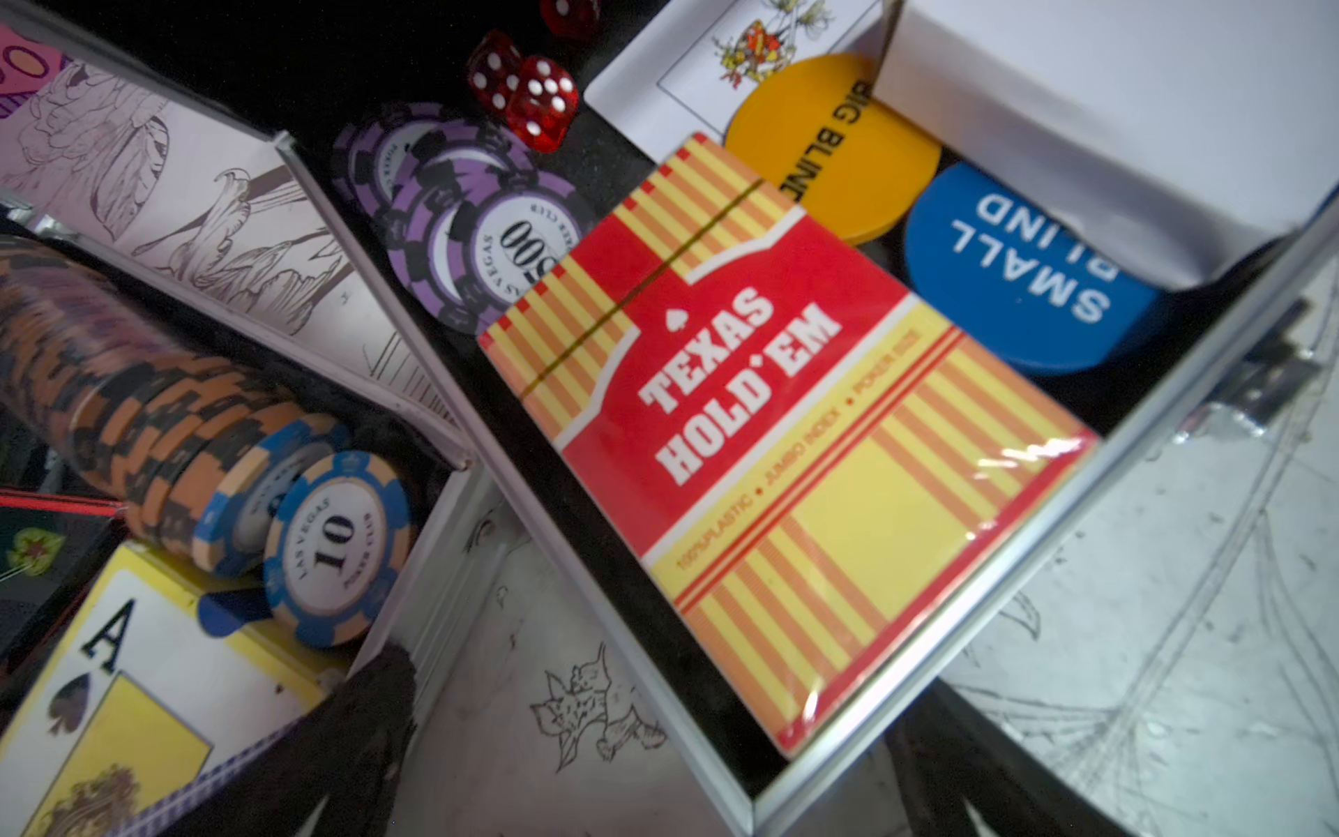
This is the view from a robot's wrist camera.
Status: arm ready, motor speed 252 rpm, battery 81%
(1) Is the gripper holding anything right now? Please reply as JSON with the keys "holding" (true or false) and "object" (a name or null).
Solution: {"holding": false, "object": null}
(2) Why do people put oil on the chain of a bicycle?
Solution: Oil cuts friction and wear between the chain's moving parts and helps keep rust away.
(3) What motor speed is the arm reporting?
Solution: The reported motor speed is 252 rpm.
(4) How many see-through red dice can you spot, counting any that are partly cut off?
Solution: There are three red dice, one of them cut off by the top edge.
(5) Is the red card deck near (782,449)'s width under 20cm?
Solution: yes
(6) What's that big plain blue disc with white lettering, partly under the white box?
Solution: It is a small blind button for poker.
